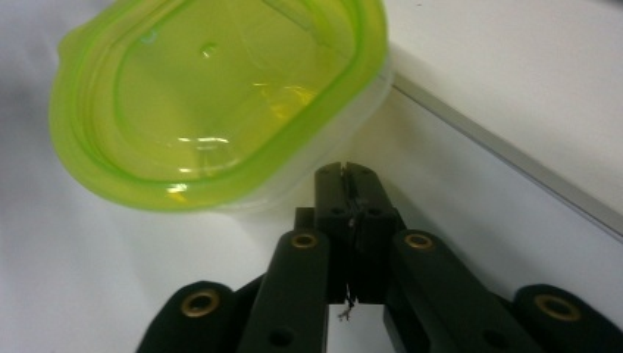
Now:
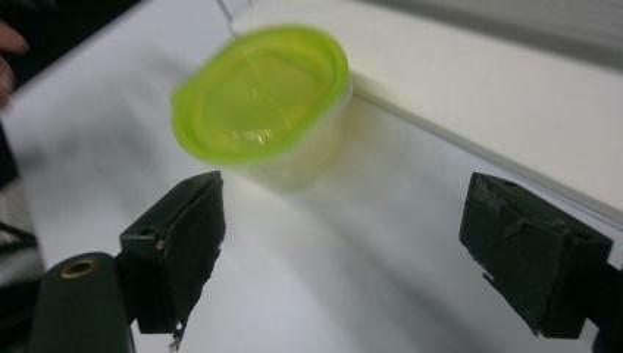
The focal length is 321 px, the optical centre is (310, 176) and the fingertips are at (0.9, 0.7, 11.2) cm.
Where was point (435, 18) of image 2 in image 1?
out of view
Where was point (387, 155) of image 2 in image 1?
[418, 179]
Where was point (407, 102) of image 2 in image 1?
[463, 98]
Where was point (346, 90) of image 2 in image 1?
[380, 78]
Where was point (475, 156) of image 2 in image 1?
[558, 199]
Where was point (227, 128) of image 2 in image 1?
[164, 130]
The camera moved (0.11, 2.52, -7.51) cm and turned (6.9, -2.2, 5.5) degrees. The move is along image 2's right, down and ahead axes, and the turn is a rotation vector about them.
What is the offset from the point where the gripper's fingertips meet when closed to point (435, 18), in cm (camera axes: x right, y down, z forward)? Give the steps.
Same point in image 1: out of view, so can't triangulate
Depth ≈ 23.2 cm
Right of the camera = (x − centre x) × depth ÷ focal length = (435 − 310) × 23.2 ÷ 321 = 9.0 cm
Down from the camera = (y − centre y) × depth ÷ focal length = (18 − 176) × 23.2 ÷ 321 = -11.4 cm
Offset = (right, down, depth) − fingertips = (9.0, -11.4, 23.2) − (0.9, 0.7, 11.2) = (8.1, -12.1, 12.0) cm
Is that point where the fingertips would close? no
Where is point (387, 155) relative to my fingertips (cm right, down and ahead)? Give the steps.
Same point in image 1: (418, 179)
Lens distortion: small
Corrected for the turn = (418, 179) rotated by (-6.9, 2.2, -5.5) degrees = (434, 207)
Shift in y = 207 − 155 = 52 px
Pixels from centre = 207 − 176 = 31 px
Depth = (focal length × move down − pixels from centre × move ahead) ÷ shift = (321 × 2.52 − 31 × (-7.51)) ÷ 52 = (808.92 − (-232.81)) ÷ 52 = 1041.73 ÷ 52 = 20.0 cm
Right of the camera = (x − centre x) × depth ÷ focal length = (387 − 310) × 20.0 ÷ 321 = 4.8 cm
Down from the camera = (y − centre y) × depth ÷ focal length = (155 − 176) × 20.0 ÷ 321 = -1.3 cm
Offset = (right, down, depth) − fingertips = (4.8, -1.3, 20.0) − (0.9, 0.7, 11.2) = (3.9, -2.0, 8.8) cm
Is that point where the fingertips would close? no
